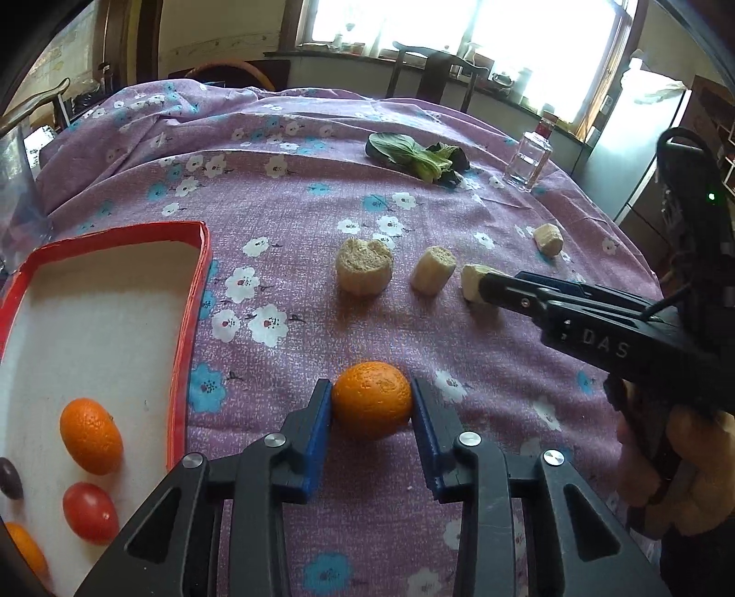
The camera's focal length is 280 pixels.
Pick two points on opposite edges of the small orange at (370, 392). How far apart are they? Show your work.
True span ~ 3.2 cm
Opposite edges: (367, 362), (376, 439)
Span in pixels = sqrt((376 - 367)**2 + (439 - 362)**2) = 78 px
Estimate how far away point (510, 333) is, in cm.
18.2
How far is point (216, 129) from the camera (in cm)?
26.3
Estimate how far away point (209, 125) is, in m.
0.252
